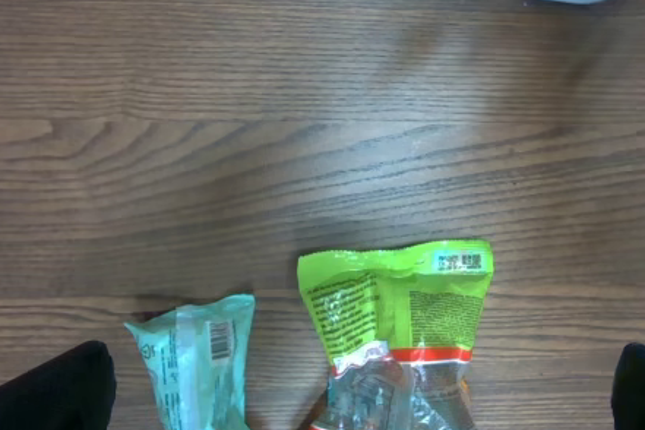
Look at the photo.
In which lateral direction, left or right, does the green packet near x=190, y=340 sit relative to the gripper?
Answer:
left
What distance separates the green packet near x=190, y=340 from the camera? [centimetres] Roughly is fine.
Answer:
31
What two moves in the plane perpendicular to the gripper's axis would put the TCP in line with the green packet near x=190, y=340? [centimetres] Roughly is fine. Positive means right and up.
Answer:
-11, -15
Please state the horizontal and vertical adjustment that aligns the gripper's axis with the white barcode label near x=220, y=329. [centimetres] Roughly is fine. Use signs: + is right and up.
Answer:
-9, -14
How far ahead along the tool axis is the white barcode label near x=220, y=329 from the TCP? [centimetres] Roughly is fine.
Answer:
18
